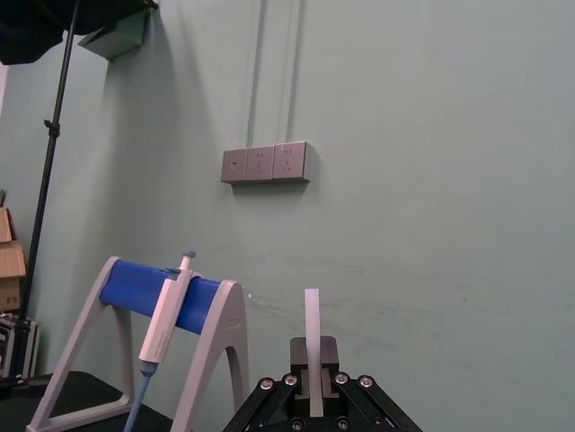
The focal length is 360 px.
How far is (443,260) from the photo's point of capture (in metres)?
0.654

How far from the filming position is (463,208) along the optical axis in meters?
0.645

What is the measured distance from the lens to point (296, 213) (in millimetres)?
849

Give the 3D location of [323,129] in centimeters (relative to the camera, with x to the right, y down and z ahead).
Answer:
(7.7, -21.8, 83.3)

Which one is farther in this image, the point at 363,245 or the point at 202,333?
the point at 363,245

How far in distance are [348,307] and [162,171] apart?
0.769 meters

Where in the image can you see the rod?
(311, 342)

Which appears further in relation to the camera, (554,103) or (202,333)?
(554,103)

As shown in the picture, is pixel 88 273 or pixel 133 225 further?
pixel 88 273

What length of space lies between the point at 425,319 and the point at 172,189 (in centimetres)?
83.0

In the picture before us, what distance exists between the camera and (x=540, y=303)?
0.563 m

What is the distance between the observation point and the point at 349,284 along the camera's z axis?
75.0 cm

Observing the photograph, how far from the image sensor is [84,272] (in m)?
1.371

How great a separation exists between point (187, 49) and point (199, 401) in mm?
1118

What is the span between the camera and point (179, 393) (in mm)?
987

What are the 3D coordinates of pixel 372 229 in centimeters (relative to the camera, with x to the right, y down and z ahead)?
(16.9, 1.5, 73.8)

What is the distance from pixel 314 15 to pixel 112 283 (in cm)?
77.8

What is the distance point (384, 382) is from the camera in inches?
26.89
